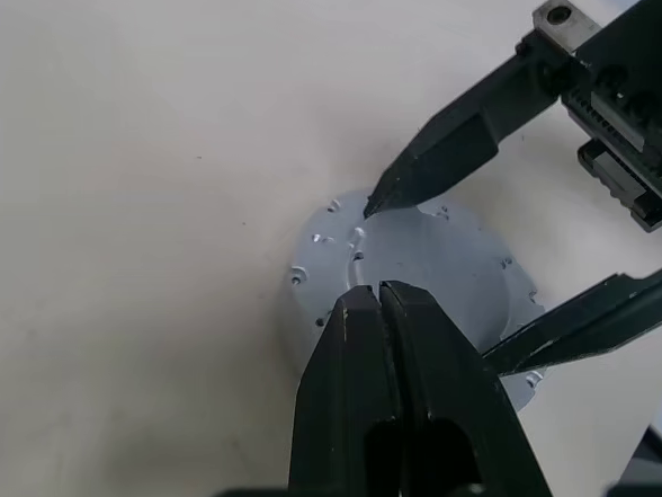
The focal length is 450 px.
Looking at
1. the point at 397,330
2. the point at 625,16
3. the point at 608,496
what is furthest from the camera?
the point at 625,16

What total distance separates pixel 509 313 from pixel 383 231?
0.169ft

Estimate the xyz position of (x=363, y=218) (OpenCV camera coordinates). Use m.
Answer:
(0.012, -0.011, 0.161)

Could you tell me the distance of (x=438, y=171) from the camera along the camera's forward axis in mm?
152

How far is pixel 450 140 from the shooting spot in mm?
141

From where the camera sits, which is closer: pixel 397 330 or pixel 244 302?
pixel 397 330

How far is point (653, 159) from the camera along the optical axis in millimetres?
110

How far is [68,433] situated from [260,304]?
0.226 ft

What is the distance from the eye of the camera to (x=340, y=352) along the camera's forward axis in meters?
0.07

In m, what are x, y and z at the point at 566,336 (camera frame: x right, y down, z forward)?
(0.060, 0.022, 0.112)

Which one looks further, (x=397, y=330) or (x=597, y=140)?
(x=597, y=140)

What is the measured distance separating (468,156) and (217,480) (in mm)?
128

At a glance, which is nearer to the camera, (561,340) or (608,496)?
(608,496)

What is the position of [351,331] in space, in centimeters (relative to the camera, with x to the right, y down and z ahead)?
(0.3, 1.4, 7.4)

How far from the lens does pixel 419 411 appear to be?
61 millimetres

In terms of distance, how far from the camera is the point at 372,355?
0.07 metres

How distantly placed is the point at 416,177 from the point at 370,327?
8.8 cm

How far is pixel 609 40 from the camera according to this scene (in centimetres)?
10.7

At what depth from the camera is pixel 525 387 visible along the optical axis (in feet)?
0.45

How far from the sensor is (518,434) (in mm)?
60

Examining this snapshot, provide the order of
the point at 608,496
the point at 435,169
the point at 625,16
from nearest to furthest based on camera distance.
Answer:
the point at 608,496 < the point at 625,16 < the point at 435,169

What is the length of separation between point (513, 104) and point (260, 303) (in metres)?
0.11

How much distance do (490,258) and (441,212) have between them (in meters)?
0.02
